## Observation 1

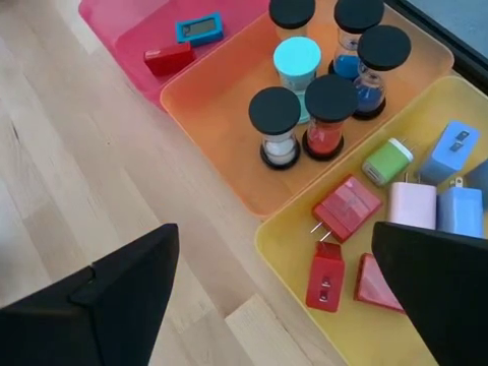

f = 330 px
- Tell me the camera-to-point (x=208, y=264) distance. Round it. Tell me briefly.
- Roughly 36 cm from the viewpoint.
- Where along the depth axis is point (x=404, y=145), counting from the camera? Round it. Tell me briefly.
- Roughly 36 cm.
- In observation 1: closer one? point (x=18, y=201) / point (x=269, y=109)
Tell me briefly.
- Looks like point (x=269, y=109).
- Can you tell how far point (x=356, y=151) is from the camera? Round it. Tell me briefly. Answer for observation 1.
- Depth: 31 cm.
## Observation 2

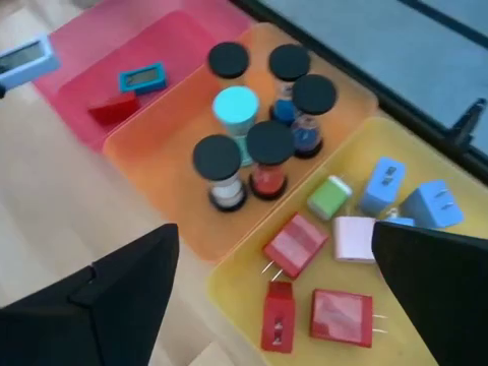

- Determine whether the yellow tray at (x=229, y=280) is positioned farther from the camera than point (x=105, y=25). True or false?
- False
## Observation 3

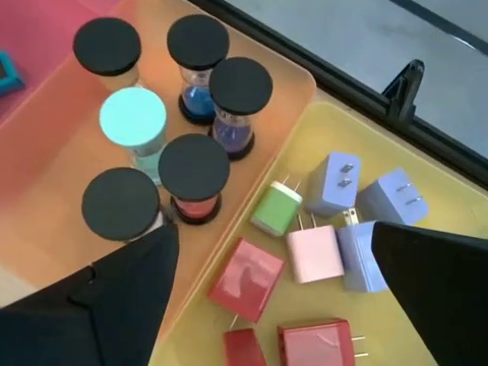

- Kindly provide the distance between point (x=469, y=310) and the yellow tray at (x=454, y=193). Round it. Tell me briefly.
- About 26 cm.
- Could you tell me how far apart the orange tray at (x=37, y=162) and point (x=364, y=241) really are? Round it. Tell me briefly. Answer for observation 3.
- Somewhere around 29 cm.
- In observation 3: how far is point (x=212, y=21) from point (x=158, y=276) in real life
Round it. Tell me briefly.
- 22 cm or so.
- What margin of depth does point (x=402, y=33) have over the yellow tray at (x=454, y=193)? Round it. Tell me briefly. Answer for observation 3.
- Around 120 cm, I think.
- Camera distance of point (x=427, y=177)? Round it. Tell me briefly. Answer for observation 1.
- The camera is 33 cm from point (x=427, y=177).
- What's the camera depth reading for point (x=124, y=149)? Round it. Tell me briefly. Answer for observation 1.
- Depth: 42 cm.
